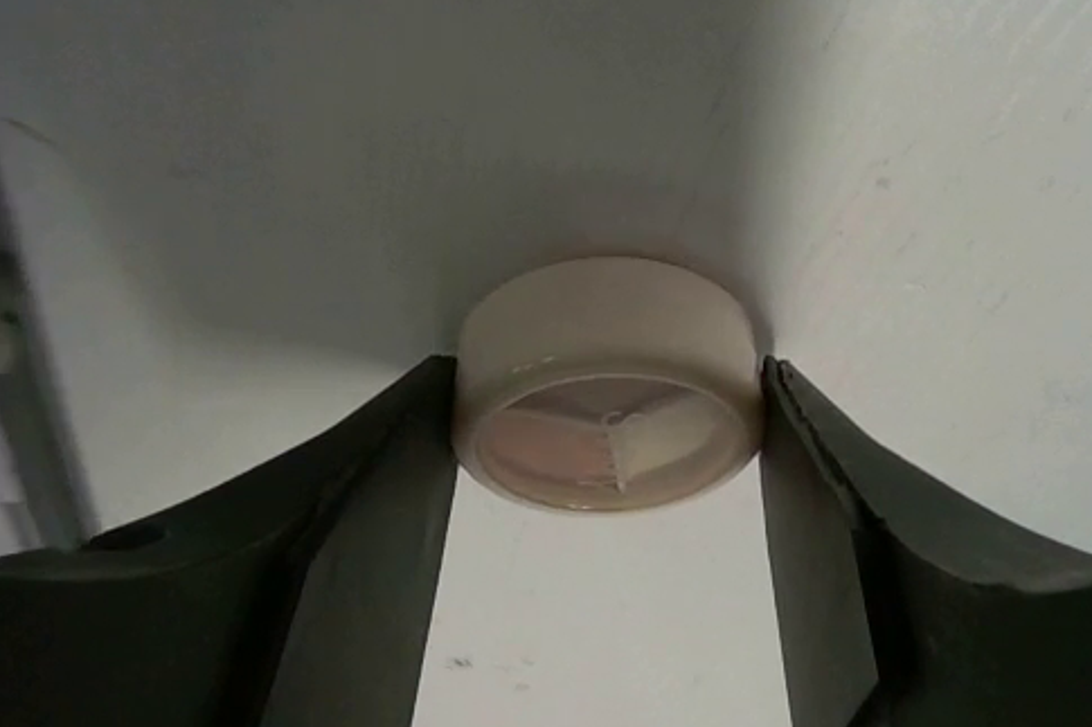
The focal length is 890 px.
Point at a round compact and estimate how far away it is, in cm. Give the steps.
Position in the image: (606, 368)
Edge pixels: (458, 384), (757, 384)
Size in the image = 757 - 458 = 299 px
Actual size ~ 4.5 cm
Distance = focal length * actual size / size in the image = 890 * 4.5 / 299 = 13.4 cm
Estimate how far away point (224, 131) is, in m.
0.115
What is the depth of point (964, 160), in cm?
12.2
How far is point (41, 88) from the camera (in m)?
0.110
